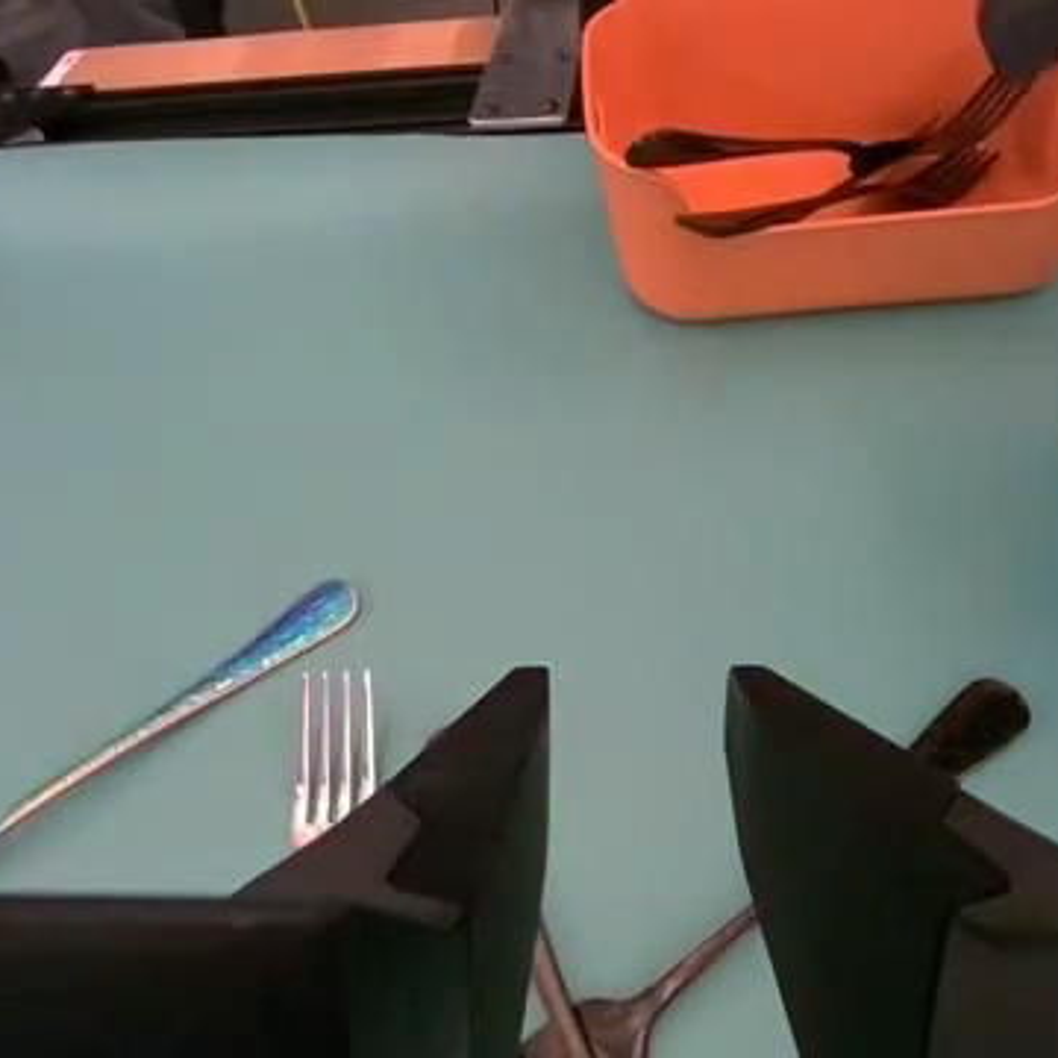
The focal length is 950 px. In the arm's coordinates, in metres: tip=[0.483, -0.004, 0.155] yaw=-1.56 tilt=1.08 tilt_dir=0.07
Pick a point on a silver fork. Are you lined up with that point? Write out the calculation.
Silver fork: pixel (336, 739)
Where the gripper would land if lowered straight down: (655, 1053)
Error right in the picture: about -0.090 m
Error up in the picture: about 0.087 m
Picture right, in the arm's axes = (cos(yaw), sin(yaw)) = (cos(-1.56), sin(-1.56)) = (0.011, -1.000)
Picture up, in the arm's axes = (-sin(yaw), cos(yaw)) = (1.000, 0.011)
Move = error right * picture right + error up * picture up = -0.090 * (0.011, -1.000) + 0.087 * (1.000, 0.011) = (0.086, 0.091) m
New position = tip + move = (0.483, -0.004) + (0.086, 0.091) = (0.569, 0.087) m
Length of the move = sqrt(0.086^2 + 0.091^2) = 0.125 m
Lined up (within 0.02 m)? 0.125 >= 0.02, so no
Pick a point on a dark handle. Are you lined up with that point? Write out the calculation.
Dark handle: pixel (971, 721)
Where the gripper would land if lowered straight down: (655, 1053)
Error right in the picture: about 0.095 m
Error up in the picture: about 0.081 m
Picture right, in the arm's axes = (cos(yaw), sin(yaw)) = (cos(-1.56), sin(-1.56)) = (0.011, -1.000)
Picture up, in the arm's axes = (-sin(yaw), cos(yaw)) = (1.000, 0.011)
Move = error right * picture right + error up * picture up = 0.095 * (0.011, -1.000) + 0.081 * (1.000, 0.011) = (0.082, -0.094) m
New position = tip + move = (0.483, -0.004) + (0.082, -0.094) = (0.565, -0.098) m
Length of the move = sqrt(0.082^2 + (-0.094)^2) = 0.125 m
Lined up (within 0.02 m)? 0.125 >= 0.02, so no
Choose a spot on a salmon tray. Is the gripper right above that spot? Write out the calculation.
Salmon tray: pixel (862, 268)
Where the gripper would land if lowered straight down: (655, 1053)
Error right in the picture: about 0.097 m
Error up in the picture: about 0.253 m
Picture right, in the arm's axes = (cos(yaw), sin(yaw)) = (cos(-1.56), sin(-1.56)) = (0.011, -1.000)
Picture up, in the arm's axes = (-sin(yaw), cos(yaw)) = (1.000, 0.011)
Move = error right * picture right + error up * picture up = 0.097 * (0.011, -1.000) + 0.253 * (1.000, 0.011) = (0.254, -0.094) m
New position = tip + move = (0.483, -0.004) + (0.254, -0.094) = (0.737, -0.098) m
Length of the move = sqrt(0.254^2 + (-0.094)^2) = 0.271 m
Lined up (within 0.02 m)? 0.271 >= 0.02, so no
